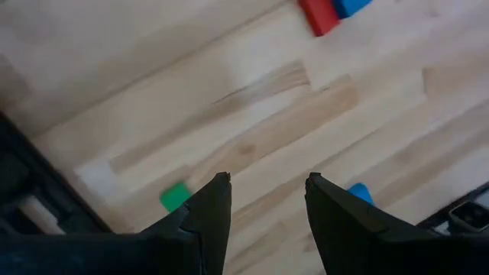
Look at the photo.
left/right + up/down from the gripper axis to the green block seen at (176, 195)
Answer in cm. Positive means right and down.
[-9.0, 9.8]
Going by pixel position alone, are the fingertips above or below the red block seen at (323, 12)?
Below
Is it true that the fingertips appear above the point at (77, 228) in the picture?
Yes
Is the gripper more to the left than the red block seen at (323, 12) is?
Yes
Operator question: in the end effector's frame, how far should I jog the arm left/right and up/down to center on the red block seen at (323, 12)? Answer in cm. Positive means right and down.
[6.7, -9.1]
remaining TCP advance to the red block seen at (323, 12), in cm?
18.0
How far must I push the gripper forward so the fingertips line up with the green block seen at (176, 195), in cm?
14.2
